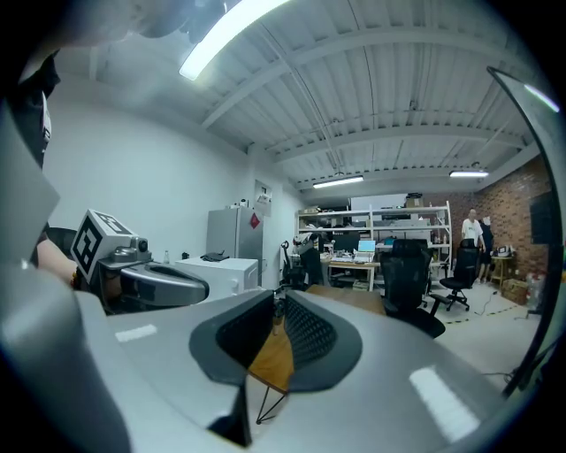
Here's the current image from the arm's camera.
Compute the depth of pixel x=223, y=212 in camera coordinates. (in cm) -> 146.1 cm, roughly.
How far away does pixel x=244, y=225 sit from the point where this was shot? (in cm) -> 142.9 cm or so.
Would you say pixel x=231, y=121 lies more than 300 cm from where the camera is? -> no
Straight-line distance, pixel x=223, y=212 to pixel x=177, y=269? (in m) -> It's about 1.411 m.
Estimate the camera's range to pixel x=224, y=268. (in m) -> It's about 0.631 m away.
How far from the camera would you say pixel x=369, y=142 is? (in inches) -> It's about 68.0 in away.
